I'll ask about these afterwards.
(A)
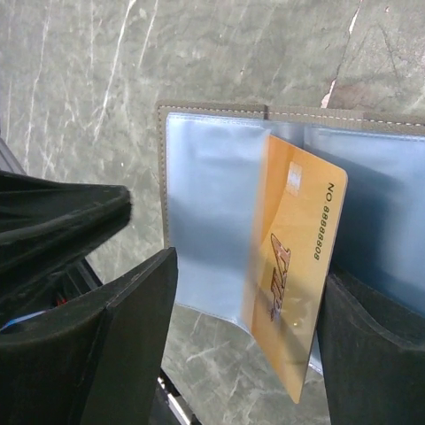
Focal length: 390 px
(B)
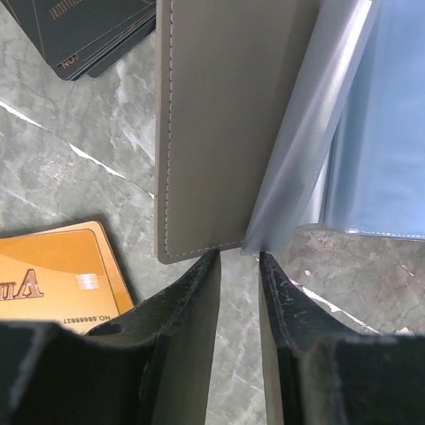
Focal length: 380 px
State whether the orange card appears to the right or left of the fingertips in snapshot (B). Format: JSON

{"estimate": "left"}

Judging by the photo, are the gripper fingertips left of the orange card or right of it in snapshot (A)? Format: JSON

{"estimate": "left"}

